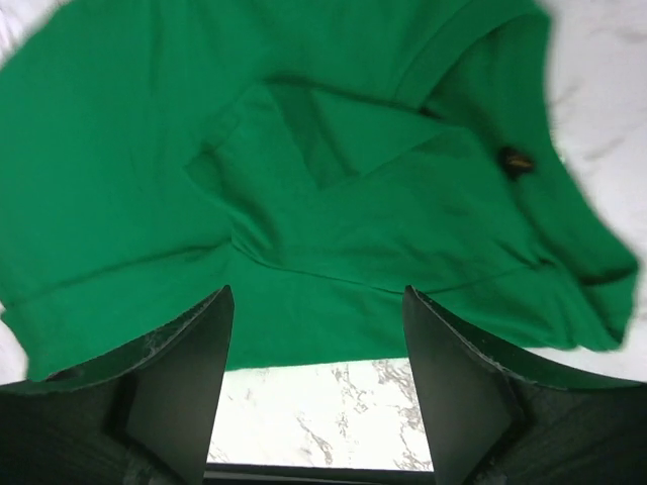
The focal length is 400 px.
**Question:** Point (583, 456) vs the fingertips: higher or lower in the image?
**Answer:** In the image, point (583, 456) appears lower than the fingertips.

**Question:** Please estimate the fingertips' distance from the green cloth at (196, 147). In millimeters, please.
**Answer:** The gap between the jaw tips and the green cloth at (196, 147) is about 197 mm.

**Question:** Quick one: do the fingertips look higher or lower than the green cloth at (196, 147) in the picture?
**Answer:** In the picture, the fingertips appear lower than the green cloth at (196, 147).

